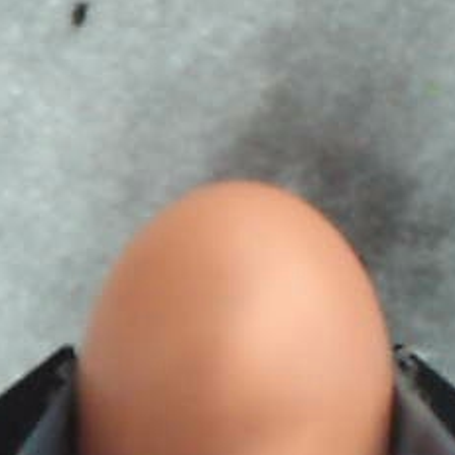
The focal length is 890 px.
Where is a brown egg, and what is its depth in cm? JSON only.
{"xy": [235, 379], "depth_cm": 10.2}
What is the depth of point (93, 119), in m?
0.145
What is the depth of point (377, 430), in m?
0.111
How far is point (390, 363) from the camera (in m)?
0.117
